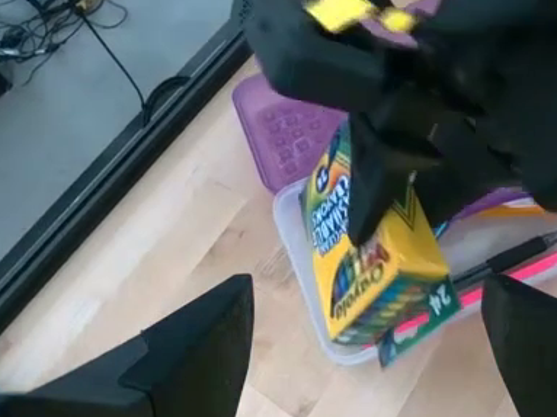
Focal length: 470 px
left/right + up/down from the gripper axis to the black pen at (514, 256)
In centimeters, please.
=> Shift 11.2 centimeters right and 7.6 centimeters down.
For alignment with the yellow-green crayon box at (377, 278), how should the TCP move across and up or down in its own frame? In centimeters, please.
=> Shift 1.2 centimeters right and 4.6 centimeters down.
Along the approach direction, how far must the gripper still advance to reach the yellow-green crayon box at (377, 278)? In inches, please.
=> That'd be 3.9 inches.
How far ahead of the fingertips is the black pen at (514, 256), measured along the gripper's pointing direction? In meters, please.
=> Approx. 0.186 meters.
